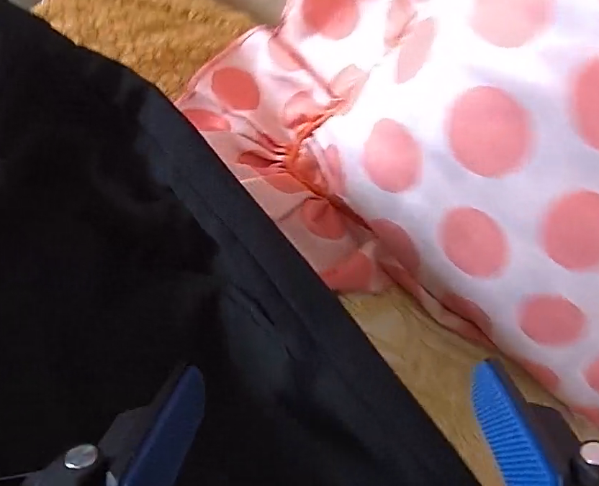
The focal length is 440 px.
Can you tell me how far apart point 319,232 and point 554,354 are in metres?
0.113

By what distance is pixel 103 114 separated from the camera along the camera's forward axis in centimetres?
14.8

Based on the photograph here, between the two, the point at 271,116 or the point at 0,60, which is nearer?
the point at 0,60

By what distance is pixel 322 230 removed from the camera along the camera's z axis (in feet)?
0.620

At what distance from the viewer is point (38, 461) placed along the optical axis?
10.6 centimetres

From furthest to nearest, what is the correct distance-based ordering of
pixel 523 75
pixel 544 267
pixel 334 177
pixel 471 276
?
pixel 334 177 > pixel 471 276 > pixel 544 267 > pixel 523 75

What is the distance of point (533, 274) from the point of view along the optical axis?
0.456ft

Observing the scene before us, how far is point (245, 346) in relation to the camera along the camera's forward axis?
153 mm

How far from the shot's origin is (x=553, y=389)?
171mm

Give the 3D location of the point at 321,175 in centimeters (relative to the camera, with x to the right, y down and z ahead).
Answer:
(0.9, -3.0, 19.1)

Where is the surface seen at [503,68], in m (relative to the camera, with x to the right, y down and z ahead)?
(0.059, -0.052, 0.114)

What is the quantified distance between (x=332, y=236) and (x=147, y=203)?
78 millimetres

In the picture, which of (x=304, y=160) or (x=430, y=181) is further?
(x=304, y=160)

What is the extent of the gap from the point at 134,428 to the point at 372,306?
124mm

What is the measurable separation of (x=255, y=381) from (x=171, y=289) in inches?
1.74

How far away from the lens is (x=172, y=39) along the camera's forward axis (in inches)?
8.64

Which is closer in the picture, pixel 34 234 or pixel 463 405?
pixel 34 234

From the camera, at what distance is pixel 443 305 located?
0.185 metres

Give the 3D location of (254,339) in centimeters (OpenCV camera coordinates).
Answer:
(-1.6, 3.4, 15.3)

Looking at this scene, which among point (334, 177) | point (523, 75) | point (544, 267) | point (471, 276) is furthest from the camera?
point (334, 177)

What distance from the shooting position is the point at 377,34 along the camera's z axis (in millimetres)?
161

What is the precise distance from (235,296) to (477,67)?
11.2cm

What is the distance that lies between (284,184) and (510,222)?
9.7cm
